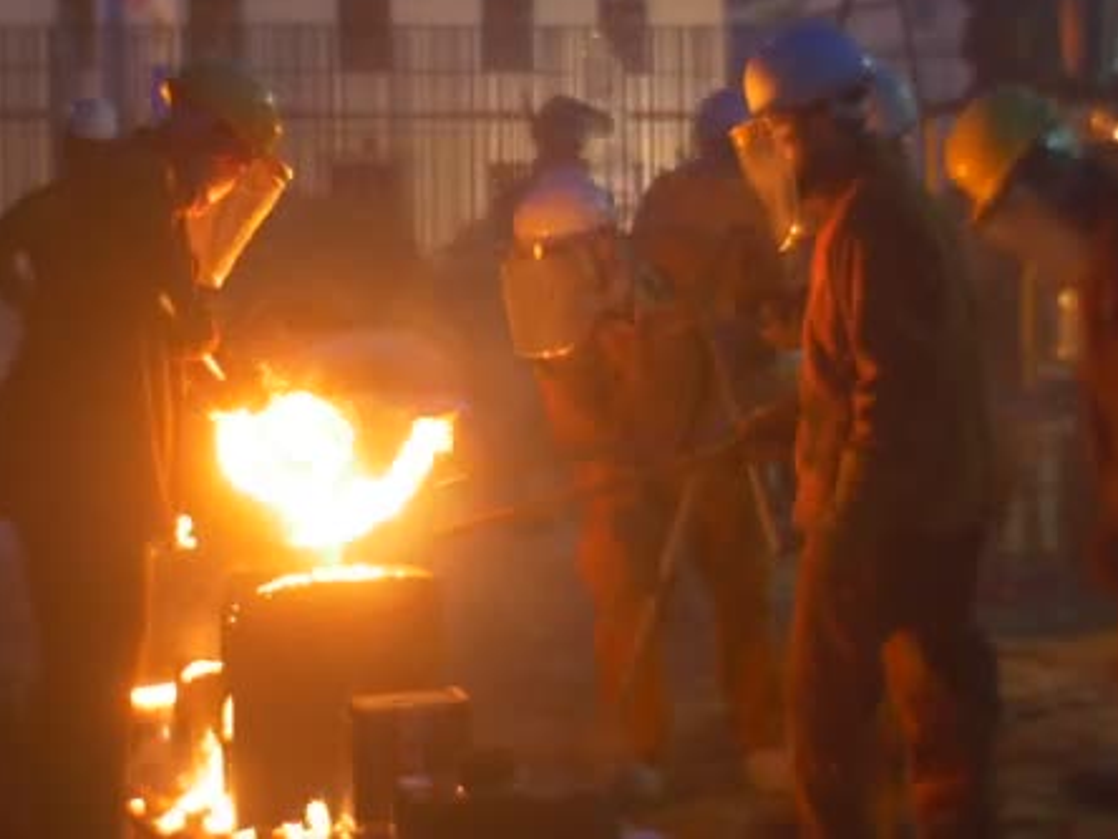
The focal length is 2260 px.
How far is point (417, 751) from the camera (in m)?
5.62
